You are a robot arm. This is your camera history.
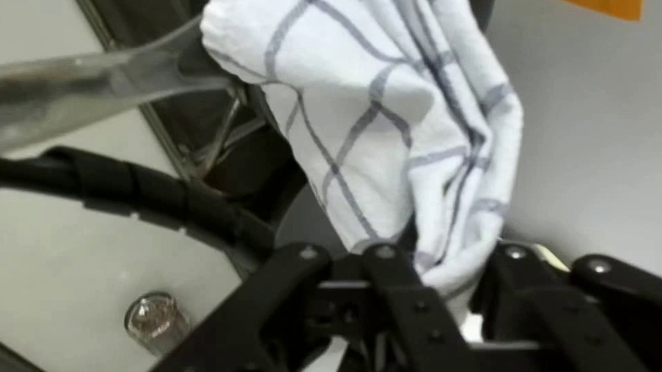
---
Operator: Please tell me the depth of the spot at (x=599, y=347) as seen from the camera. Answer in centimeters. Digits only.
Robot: 8.6
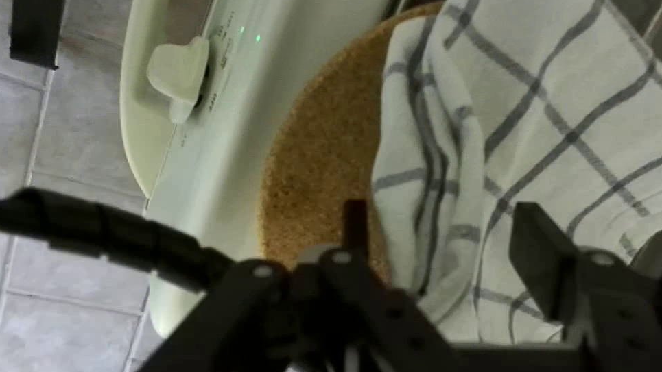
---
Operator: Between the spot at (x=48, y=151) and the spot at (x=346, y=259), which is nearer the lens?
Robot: spot at (x=346, y=259)
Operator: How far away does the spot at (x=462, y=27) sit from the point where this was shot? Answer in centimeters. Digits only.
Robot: 19.1
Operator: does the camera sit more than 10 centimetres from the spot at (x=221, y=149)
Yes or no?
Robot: yes
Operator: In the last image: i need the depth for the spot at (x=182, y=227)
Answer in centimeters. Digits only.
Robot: 25.6
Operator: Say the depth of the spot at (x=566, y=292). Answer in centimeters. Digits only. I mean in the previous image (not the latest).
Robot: 10.4
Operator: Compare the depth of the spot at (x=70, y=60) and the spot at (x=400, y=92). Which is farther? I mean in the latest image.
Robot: spot at (x=70, y=60)
